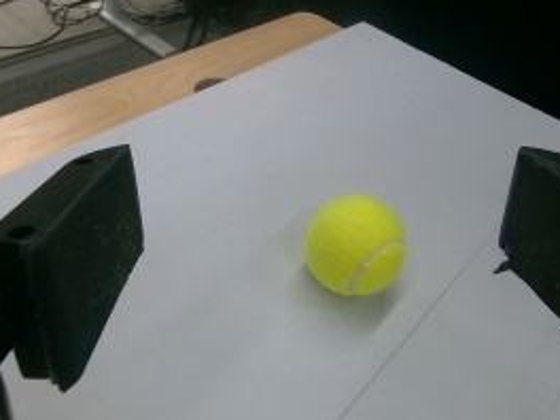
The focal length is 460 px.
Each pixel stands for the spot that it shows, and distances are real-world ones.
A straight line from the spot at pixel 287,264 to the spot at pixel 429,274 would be 11 cm long.
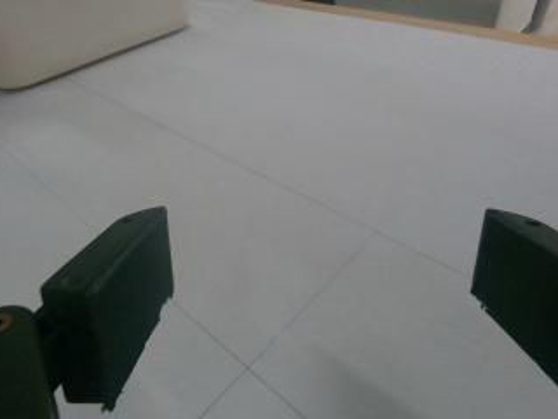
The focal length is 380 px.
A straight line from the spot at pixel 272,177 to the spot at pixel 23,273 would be 14 cm long.
